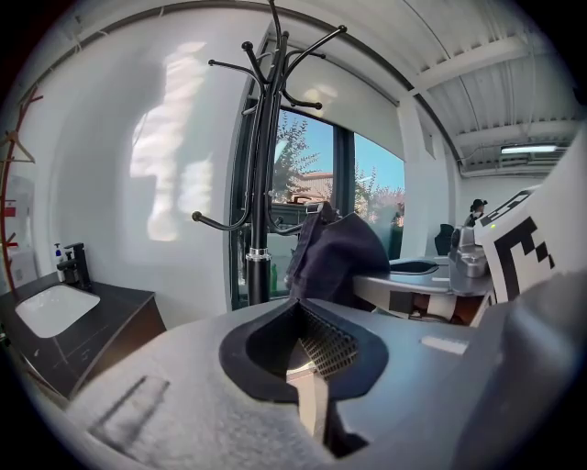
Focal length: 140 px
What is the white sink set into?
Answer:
The white sink is set into a dark countertop.
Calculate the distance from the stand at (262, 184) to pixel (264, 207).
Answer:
1.8 in.
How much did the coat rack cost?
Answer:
The photo can't tell that.
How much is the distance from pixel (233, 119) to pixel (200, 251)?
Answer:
20.3 in.
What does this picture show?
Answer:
It shows a bright room with white walls, a black coat rack in front of a window, a sink in a dark counter on the left, and grey surfaces up close.
